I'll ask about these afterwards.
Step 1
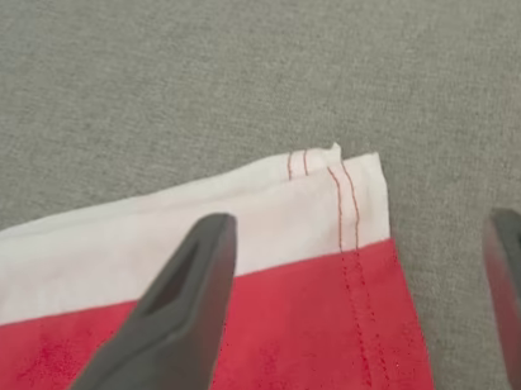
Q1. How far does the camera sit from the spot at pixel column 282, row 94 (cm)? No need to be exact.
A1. 23 cm

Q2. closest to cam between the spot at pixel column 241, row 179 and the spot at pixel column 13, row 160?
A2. the spot at pixel column 241, row 179

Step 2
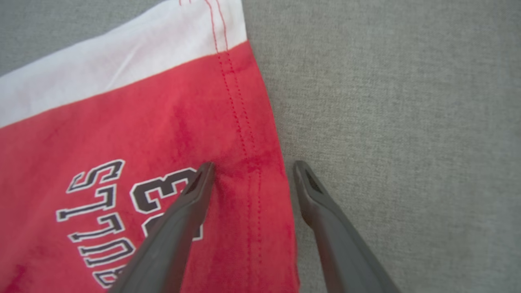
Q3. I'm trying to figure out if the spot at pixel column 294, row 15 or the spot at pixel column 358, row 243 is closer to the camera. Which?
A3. the spot at pixel column 358, row 243

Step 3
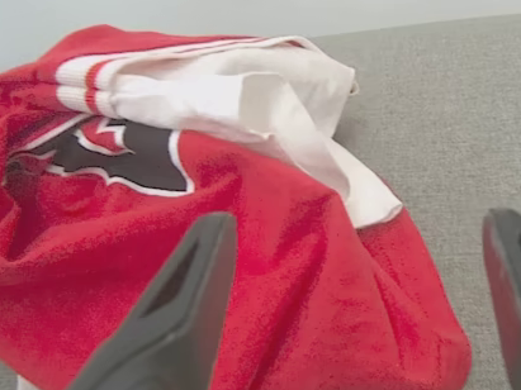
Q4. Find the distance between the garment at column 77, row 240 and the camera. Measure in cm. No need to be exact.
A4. 20 cm

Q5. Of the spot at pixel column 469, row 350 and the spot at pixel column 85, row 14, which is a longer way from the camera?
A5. the spot at pixel column 85, row 14

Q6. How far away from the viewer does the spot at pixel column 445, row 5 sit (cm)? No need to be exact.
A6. 58 cm

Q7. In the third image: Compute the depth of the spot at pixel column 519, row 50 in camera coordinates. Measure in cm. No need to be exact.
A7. 36 cm

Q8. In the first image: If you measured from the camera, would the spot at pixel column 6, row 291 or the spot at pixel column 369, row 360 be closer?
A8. the spot at pixel column 369, row 360

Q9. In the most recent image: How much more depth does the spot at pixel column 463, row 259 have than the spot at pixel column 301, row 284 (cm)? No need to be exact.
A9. 4 cm

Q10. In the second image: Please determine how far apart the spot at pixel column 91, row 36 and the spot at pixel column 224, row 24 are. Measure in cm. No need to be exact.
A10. 9 cm

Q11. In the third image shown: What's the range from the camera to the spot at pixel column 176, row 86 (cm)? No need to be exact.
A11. 21 cm

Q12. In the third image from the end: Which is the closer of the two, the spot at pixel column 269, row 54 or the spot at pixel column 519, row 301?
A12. the spot at pixel column 519, row 301

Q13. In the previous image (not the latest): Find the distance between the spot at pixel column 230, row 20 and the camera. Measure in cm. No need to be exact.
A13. 11 cm

